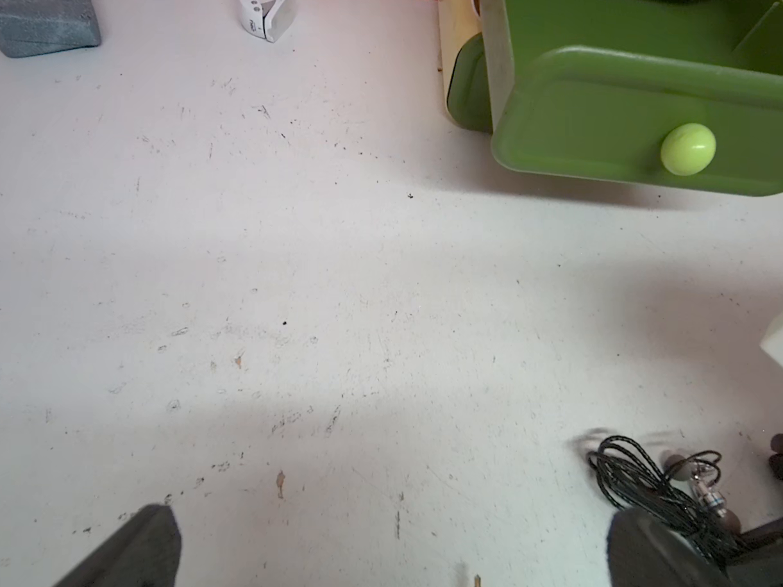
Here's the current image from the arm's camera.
### Which is nearer the right edge of the frame, the light-green knob or the white clip?
the light-green knob

### Does moving the light-green knob leftward, as the camera sees it, eat into the gap between it and the white clip?
yes

### A robot must accept the correct claim about distance to the camera. Which does it accept: the white clip is nearer or the light-green knob is nearer?
the light-green knob is nearer

### If they were matching objects, which would take up more pixels in this wrist-camera shot, the light-green knob or the white clip?
the light-green knob

